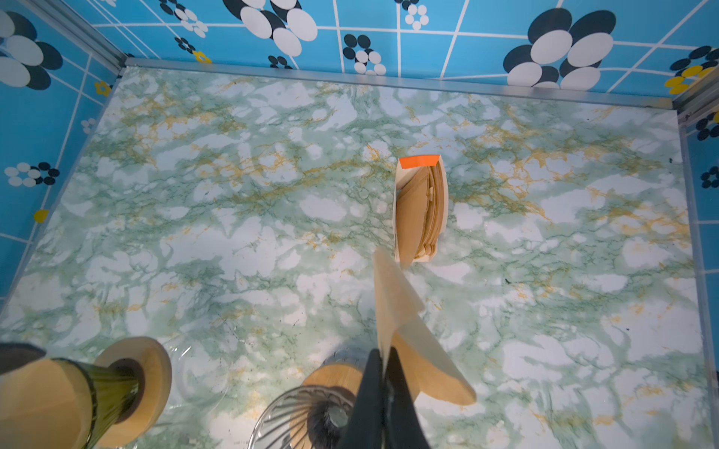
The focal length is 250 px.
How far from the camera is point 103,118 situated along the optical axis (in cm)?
55.0

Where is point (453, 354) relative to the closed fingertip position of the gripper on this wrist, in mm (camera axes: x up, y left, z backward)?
(-130, -104, -260)

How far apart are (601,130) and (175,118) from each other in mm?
806

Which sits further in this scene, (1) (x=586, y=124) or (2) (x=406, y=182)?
(1) (x=586, y=124)

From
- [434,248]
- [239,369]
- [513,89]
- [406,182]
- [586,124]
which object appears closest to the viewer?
[406,182]

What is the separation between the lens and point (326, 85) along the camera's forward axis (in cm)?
50.1

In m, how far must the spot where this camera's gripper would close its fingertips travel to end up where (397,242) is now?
0.267

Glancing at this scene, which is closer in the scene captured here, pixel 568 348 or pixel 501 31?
pixel 568 348

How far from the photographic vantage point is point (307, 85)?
1.665 feet

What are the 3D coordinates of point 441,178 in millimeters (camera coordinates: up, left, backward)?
(48, -78, -321)

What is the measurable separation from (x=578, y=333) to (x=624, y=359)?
0.194 feet

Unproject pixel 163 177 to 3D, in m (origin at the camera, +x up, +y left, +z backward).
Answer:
(0.076, 0.427, -0.491)

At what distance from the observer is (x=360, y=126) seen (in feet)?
1.537

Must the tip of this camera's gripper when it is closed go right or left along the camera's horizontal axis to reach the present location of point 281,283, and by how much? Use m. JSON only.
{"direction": "left", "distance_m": 0.161}

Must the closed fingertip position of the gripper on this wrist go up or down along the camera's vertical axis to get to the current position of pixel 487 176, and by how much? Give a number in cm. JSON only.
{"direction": "up", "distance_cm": 11.6}

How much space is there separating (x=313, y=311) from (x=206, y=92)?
496 millimetres

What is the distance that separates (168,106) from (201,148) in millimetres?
141

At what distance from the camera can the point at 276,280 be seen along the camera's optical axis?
41.1cm

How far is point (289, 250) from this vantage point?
16.60 inches

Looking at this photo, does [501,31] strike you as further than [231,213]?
No

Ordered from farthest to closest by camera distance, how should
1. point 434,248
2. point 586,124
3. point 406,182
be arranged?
point 586,124 → point 434,248 → point 406,182

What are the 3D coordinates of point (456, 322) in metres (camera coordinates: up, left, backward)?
(-0.142, -0.109, -0.364)

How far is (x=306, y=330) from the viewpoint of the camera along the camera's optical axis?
0.385 meters

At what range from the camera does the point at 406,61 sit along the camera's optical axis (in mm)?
481

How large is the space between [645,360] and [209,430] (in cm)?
60.7

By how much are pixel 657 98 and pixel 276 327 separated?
2.427ft

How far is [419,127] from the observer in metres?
0.453
